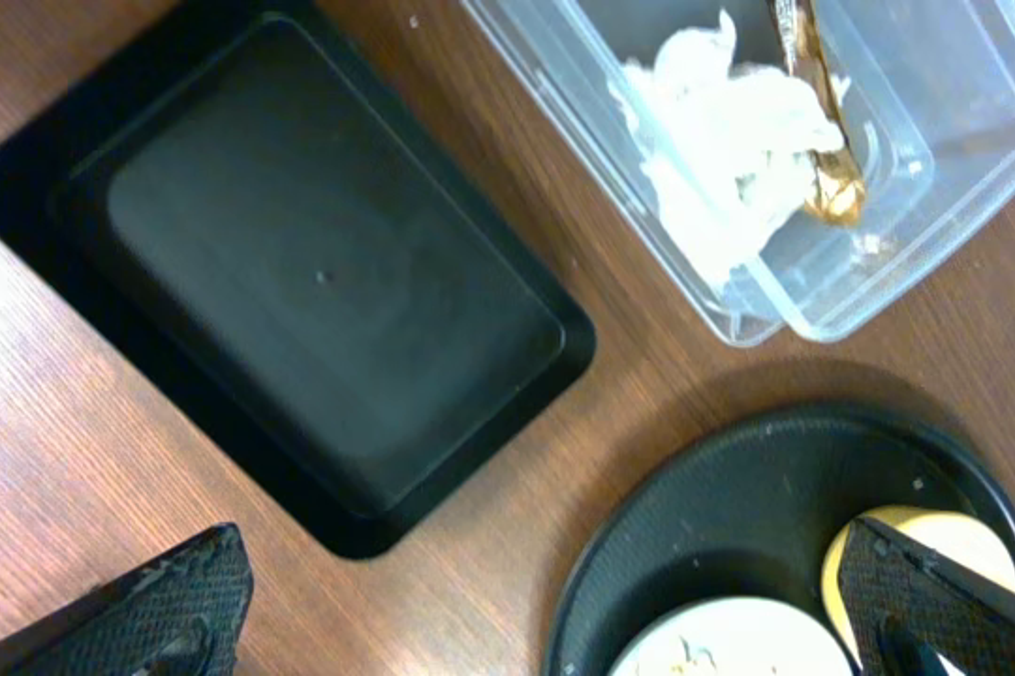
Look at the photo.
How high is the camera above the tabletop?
~367 mm
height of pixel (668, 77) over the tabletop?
~22 mm
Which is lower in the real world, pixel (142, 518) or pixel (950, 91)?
pixel (142, 518)
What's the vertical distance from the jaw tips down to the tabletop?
~275 mm
